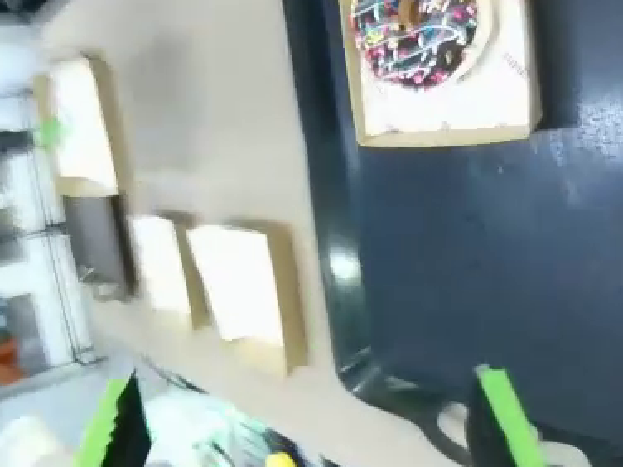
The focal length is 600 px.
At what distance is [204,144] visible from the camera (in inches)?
24.60

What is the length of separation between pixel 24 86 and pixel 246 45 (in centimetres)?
389.7

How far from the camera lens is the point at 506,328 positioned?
375 millimetres

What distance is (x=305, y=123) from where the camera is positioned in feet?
1.475

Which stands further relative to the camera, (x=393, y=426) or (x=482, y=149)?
(x=393, y=426)

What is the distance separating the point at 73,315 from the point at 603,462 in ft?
13.955

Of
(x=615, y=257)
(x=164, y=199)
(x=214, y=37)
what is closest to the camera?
(x=615, y=257)

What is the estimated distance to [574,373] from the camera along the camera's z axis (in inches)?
13.34

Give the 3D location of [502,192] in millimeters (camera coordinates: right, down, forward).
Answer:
(117, -24, 354)

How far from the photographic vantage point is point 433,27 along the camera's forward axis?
12.30 inches

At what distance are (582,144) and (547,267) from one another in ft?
0.256

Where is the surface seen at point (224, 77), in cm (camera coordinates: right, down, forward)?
(-8.4, -15.1, 56.5)

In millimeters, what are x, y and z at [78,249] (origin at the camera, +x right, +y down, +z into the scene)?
(-436, 31, 1071)

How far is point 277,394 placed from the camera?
24.78 inches

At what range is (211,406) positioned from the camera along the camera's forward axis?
1076 millimetres

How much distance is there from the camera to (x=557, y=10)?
0.295 metres

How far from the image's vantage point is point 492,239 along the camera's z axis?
1.206ft

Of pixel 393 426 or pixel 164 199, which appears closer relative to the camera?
pixel 393 426

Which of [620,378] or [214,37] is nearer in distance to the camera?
[620,378]

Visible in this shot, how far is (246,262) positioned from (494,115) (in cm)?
31.7

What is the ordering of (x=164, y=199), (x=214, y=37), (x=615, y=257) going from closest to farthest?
(x=615, y=257) → (x=214, y=37) → (x=164, y=199)

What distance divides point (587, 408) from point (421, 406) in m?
0.135

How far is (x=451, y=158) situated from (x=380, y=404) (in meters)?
0.202
